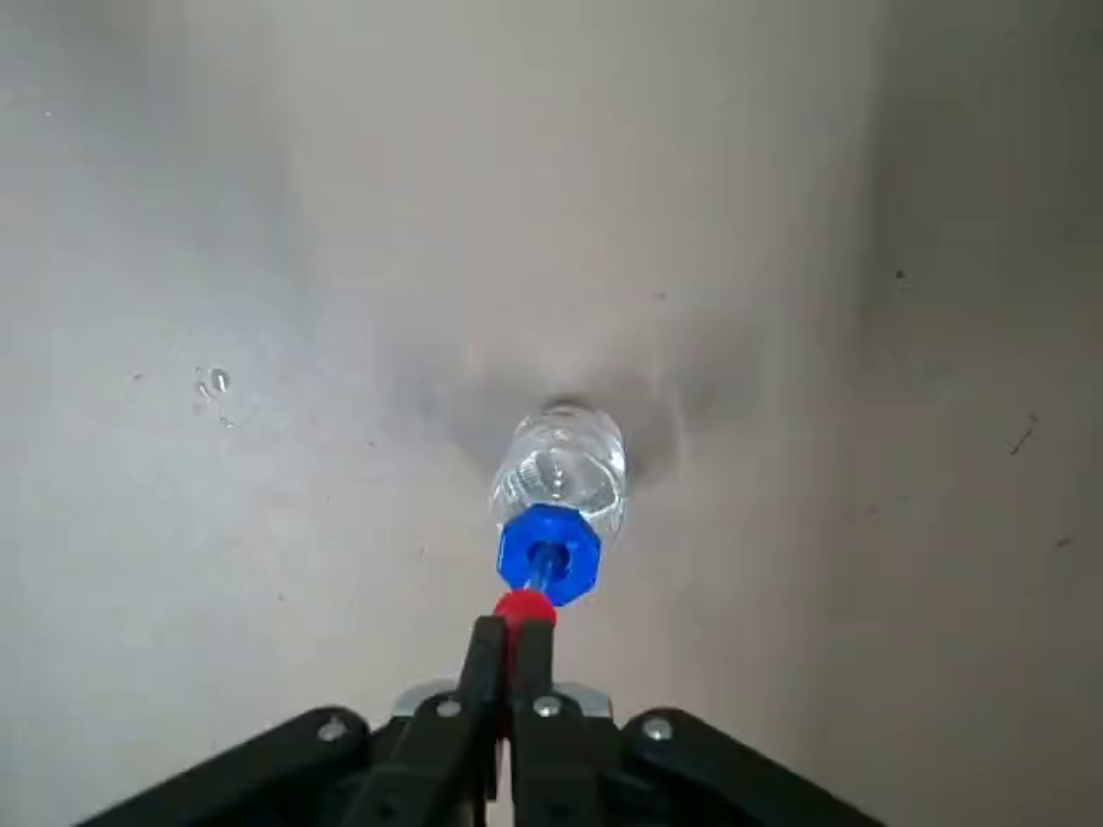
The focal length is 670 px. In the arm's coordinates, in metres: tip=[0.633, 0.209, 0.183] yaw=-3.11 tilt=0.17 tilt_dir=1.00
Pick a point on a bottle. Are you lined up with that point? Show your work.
Bottle: pixel (560, 481)
Going straight down, the gripper lands at: (549, 525)
Error right in the picture ≈ 0.001 m
Error up in the picture ≈ 0.004 m
Picture right, in the arm's axes = (cos(yaw), sin(yaw)) = (cos(-3.11), sin(-3.11)) = (-1.000, -0.032)
Picture up, in the arm's axes = (-sin(yaw), cos(yaw)) = (0.032, -1.000)
Move = error right · picture right + error up · picture up = 0.001 · (-1.000, -0.032) + 0.004 · (0.032, -1.000) = (-0.001, -0.004) m
Target = tip + move = (0.633, 0.209) + (-0.001, -0.004) = (0.632, 0.205) m
Distance to move = √((-0.001)² + (-0.004)²) = 0.004 m
Lined up (within 0.02 m)? 0.004 < 0.02, so yes
